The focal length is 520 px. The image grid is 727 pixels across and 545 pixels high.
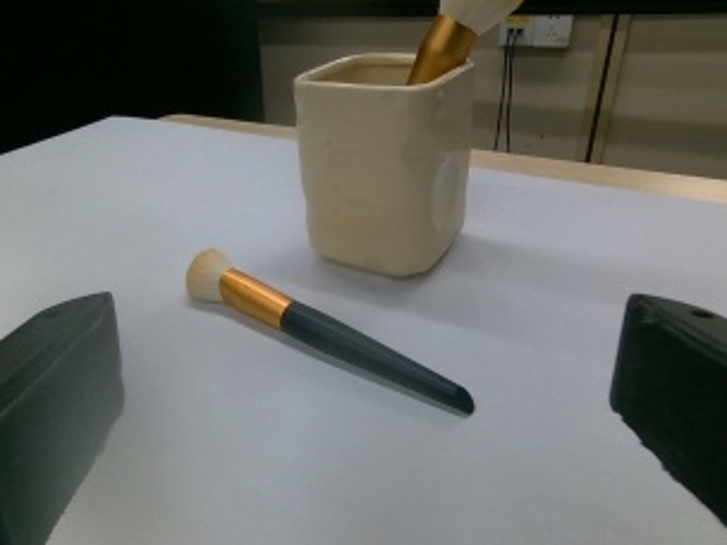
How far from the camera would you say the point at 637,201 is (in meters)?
0.378

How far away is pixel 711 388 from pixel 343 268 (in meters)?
0.251

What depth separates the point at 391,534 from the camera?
0.563 ft

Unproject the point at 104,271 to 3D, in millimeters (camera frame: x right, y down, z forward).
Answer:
(-168, -1, 322)

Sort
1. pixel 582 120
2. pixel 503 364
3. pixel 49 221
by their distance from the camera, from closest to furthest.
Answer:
pixel 503 364
pixel 49 221
pixel 582 120

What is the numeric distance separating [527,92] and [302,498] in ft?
4.804

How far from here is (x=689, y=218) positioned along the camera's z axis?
352mm

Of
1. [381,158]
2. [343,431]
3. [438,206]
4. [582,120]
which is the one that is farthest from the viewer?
[582,120]

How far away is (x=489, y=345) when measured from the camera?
0.250 m

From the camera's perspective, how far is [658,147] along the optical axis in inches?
54.71

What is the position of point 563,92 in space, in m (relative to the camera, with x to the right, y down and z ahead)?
(0.522, -0.476, 1.415)

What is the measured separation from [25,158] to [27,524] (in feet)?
1.993

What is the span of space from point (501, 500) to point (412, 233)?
14.2 cm

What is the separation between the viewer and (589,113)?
141.7cm

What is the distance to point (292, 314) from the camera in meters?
0.253

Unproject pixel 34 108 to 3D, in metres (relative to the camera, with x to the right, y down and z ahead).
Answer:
(-0.719, -0.359, 1.076)

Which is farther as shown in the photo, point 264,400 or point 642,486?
point 264,400

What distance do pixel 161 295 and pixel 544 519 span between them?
0.226 metres

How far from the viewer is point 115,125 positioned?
0.630 m

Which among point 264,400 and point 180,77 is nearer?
point 264,400

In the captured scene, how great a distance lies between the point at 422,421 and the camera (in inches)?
8.33

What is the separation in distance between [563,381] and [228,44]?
136.1 cm

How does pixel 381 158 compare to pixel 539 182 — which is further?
pixel 539 182
